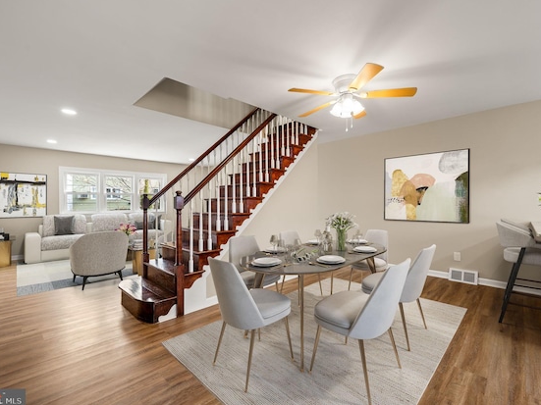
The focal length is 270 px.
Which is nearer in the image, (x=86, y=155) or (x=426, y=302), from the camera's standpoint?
(x=426, y=302)

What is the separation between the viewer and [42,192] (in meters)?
6.04

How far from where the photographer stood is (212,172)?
9.93 feet

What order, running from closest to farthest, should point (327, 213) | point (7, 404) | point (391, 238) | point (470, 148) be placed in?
point (7, 404), point (470, 148), point (391, 238), point (327, 213)

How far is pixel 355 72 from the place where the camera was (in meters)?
2.55

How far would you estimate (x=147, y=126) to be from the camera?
14.4 feet

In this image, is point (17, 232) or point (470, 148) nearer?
point (470, 148)

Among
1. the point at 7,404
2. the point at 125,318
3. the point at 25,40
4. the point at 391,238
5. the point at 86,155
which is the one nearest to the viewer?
the point at 7,404

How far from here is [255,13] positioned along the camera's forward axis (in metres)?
1.80

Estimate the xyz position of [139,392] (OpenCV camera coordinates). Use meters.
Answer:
(-0.85, 1.23, 1.74)

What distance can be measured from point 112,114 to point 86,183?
12.5 feet

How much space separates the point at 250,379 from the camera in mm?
1852

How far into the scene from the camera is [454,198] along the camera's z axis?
3.99 meters

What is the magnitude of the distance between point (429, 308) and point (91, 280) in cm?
476

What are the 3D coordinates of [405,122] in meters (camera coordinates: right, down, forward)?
(2.15, -1.28, 4.22)

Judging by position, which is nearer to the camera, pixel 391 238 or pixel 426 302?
pixel 426 302

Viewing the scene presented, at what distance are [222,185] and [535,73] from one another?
3.84 metres

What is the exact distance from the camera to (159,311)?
2704 mm

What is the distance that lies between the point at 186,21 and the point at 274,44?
68 centimetres

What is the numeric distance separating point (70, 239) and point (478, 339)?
6.92 meters

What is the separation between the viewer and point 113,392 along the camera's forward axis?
5.71 ft

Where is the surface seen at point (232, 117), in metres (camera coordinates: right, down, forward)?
(-0.67, -1.49, 4.66)

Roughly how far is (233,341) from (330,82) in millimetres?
2709
